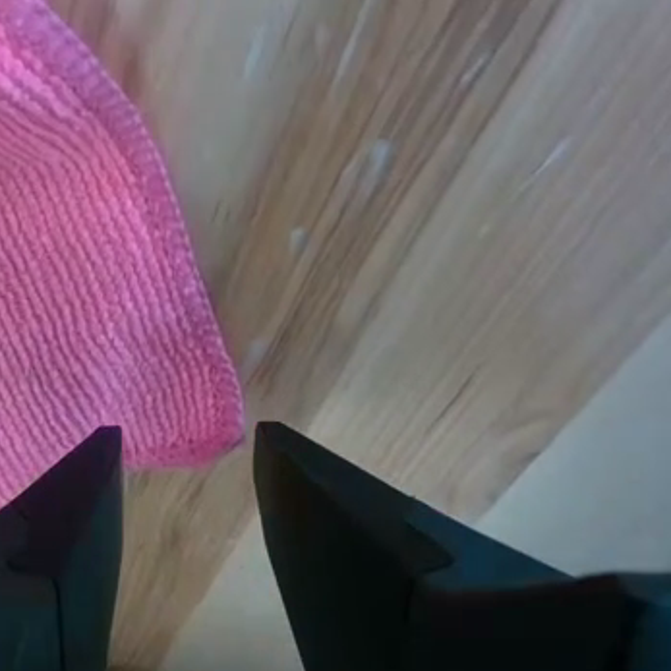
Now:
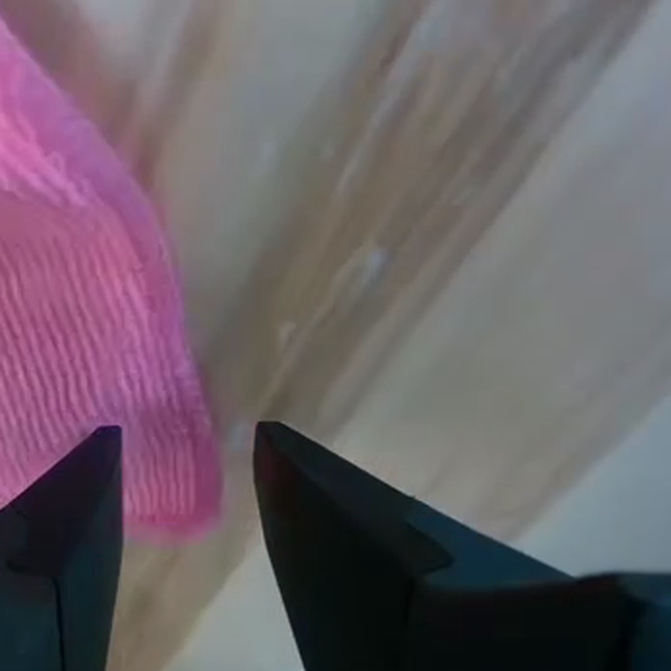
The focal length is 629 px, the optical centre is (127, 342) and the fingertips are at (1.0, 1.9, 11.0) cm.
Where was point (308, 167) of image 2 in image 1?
[303, 52]
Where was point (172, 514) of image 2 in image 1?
[193, 440]
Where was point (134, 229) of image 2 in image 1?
[124, 140]
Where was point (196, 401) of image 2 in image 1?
[207, 321]
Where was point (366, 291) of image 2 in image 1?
[375, 187]
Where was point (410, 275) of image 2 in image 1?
[419, 168]
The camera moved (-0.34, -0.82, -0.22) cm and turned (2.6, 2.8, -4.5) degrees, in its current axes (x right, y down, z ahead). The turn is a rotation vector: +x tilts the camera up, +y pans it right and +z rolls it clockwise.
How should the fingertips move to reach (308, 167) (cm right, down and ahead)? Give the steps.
In image 1: (303, 52)
Lens distortion: small
Without the rotation = (303, 52) rotated by (-2.6, -2.8, 4.5) degrees = (288, 102)
Parallax in y = 102 − 167 = -65 px
Pixels from centre = 102 − 342 = -240 px
Depth = (focal length × move down − pixels from centre × move ahead) / parallax = (629 × (-0.82) − (-240) × (-0.22)) / (-65) = (-515.78 − 52.8) / (-65) = -568.58 / (-65) = 8.7 cm
Right of the camera = (x − centre x) × depth / focal length = (308 − 127) × 8.7 / 629 = 2.5 cm
Down from the camera = (y − centre y) × depth / focal length = (167 − 342) × 8.7 / 629 = -2.4 cm
From the fingertips = (right, down, depth) − fingertips = (2.5, -2.4, 8.7) − (1.0, 1.9, 11.0) = (1.5, -4.3, -2.3) cm
Between the fingers? no
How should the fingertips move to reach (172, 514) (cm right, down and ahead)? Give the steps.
In image 1: (193, 440)
Lens distortion: small
Without the rotation = (193, 440) rotated by (-2.6, -2.8, 4.5) degrees = (153, 473)
Parallax in y = 473 − 514 = -41 px
Pixels from centre = 473 − 342 = 131 px
Depth = (focal length × move down − pixels from centre × move ahead) / parallax = (629 × (-0.82) − 131 × (-0.22)) / (-41) = (-515.78 − (-28.82)) / (-41) = -486.96 / (-41) = 11.9 cm
Right of the camera = (x − centre x) × depth / focal length = (172 − 127) × 11.9 / 629 = 0.9 cm
Down from the camera = (y − centre y) × depth / focal length = (514 − 342) × 11.9 / 629 = 3.3 cm
From the fingertips = (right, down, depth) − fingertips = (0.9, 3.3, 11.9) − (1.0, 1.9, 11.0) = (-0.1, 1.4, 0.9) cm
Between the fingers? maybe
